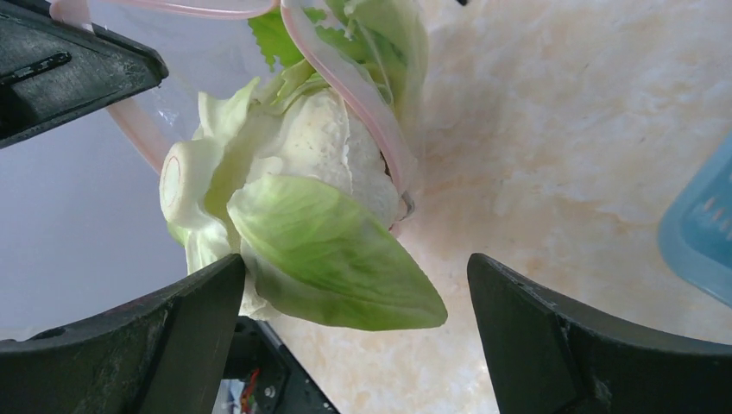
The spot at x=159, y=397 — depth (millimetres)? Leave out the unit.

85

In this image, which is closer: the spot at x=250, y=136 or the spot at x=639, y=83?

spot at x=250, y=136

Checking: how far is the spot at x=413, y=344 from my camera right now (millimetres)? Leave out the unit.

331

